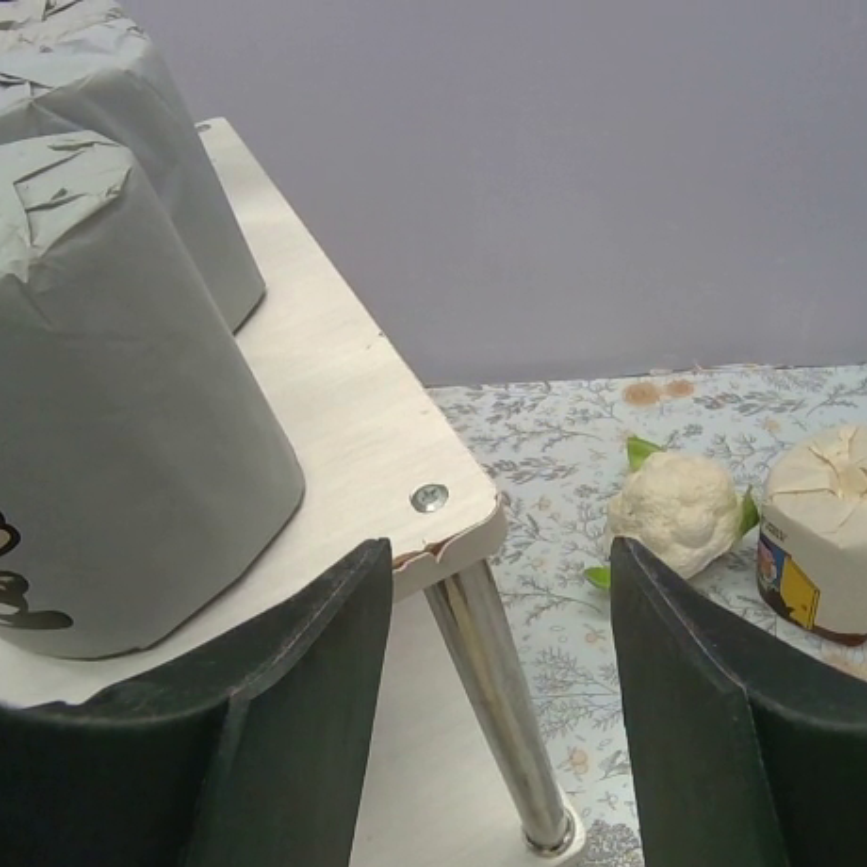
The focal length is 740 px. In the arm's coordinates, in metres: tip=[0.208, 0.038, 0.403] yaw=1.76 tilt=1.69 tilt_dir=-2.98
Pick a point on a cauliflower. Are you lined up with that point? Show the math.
Cauliflower: pixel (675, 507)
Where the gripper would land if lowered vertically: below the picture
Offset right in the picture: about 0.075 m
Offset up in the picture: about 0.288 m
Picture right, in the arm's axes = (cos(yaw), sin(yaw)) = (cos(1.76), sin(1.76)) = (-0.188, 0.982)
Picture up, in the arm's axes = (-sin(yaw), cos(yaw)) = (-0.982, -0.188)
Move = offset right * picture right + offset up * picture up = 0.075 * (-0.188, 0.982) + 0.288 * (-0.982, -0.188) = (-0.297, 0.020) m
New position = tip + move = (0.208, 0.038) + (-0.297, 0.020) = (-0.089, 0.058) m
Distance to move = sqrt((-0.297)^2 + 0.020^2) = 0.298 m
Lined up (within 0.02 m)? 0.298 >= 0.02, so no
